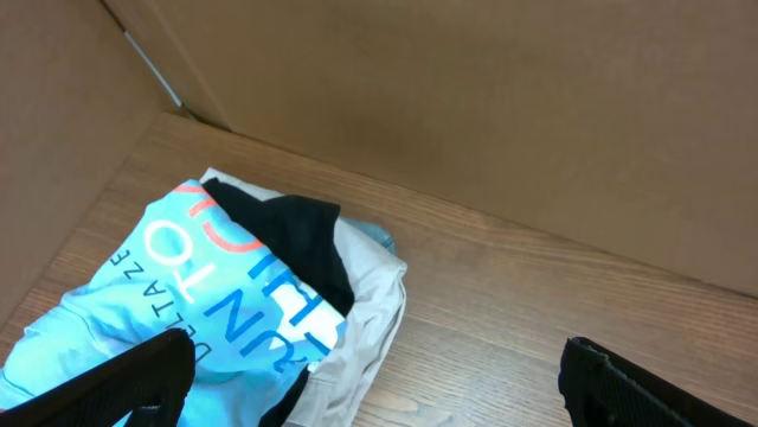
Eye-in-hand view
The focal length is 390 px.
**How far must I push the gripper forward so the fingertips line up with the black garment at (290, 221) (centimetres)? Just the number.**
27.7

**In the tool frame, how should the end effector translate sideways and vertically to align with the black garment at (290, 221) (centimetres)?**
9.1 left and 10.6 down

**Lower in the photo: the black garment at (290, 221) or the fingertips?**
the fingertips

